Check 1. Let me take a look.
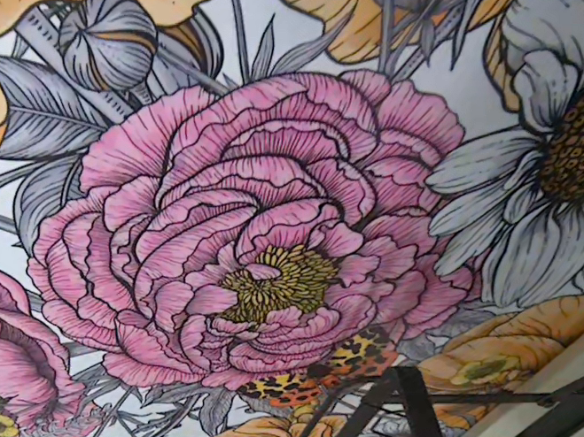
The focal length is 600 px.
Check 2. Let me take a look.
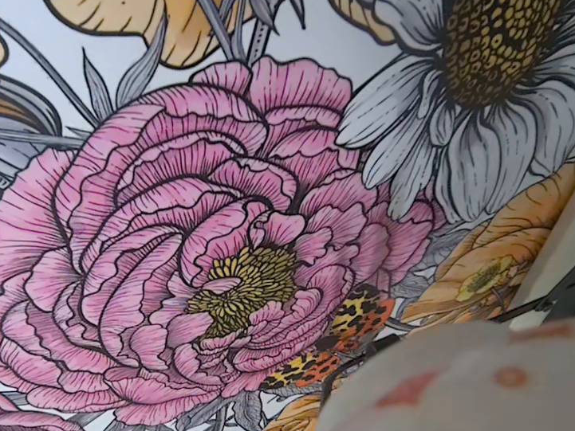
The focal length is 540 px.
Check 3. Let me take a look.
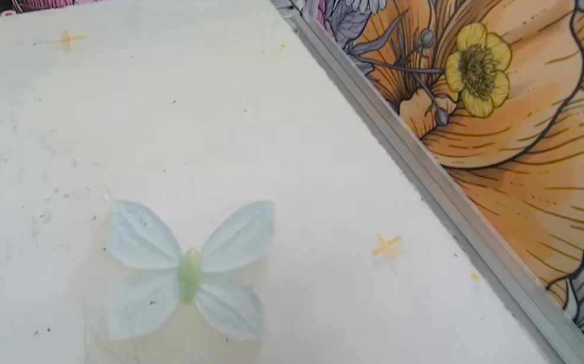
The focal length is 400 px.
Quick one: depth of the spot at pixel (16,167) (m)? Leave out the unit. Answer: 0.247
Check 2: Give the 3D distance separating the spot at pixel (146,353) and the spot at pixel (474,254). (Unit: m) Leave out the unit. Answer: 0.317
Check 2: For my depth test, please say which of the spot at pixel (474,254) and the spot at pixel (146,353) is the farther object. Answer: spot at pixel (474,254)
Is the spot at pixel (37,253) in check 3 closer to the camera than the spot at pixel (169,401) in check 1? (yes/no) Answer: Yes
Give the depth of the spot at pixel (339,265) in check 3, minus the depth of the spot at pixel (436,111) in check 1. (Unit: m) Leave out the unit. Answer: -0.141
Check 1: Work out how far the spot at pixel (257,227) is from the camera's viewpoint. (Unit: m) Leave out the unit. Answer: 0.425
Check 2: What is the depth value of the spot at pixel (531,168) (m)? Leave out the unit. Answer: 0.465
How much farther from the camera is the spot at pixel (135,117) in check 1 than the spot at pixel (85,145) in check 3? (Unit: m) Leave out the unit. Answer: 0.073
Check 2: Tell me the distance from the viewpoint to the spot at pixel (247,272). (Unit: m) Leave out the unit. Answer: 0.395
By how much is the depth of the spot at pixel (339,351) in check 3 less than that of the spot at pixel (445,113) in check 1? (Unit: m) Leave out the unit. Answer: 0.174
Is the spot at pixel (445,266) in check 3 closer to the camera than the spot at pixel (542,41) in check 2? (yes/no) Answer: Yes
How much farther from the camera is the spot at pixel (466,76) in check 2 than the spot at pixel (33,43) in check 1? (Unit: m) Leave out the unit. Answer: 0.064
